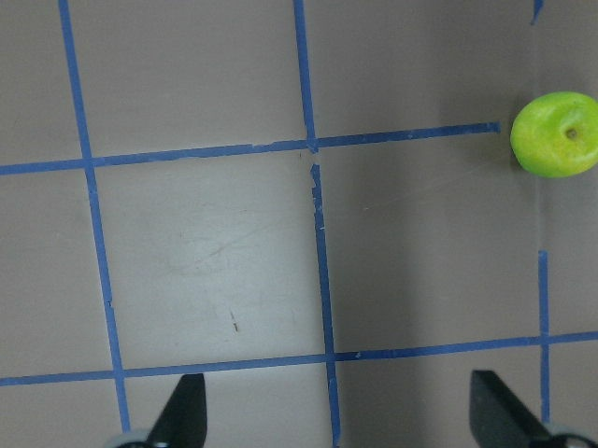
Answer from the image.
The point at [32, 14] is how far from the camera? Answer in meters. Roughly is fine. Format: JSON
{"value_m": 0.44}

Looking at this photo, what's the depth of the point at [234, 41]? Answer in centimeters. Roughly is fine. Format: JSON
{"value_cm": 44}

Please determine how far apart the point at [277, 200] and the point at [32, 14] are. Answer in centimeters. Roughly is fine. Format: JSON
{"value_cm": 31}

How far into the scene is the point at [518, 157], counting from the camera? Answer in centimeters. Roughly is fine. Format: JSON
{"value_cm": 42}

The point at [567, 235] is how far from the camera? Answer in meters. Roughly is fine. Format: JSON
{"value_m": 0.47}

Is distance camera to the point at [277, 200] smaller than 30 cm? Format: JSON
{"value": false}

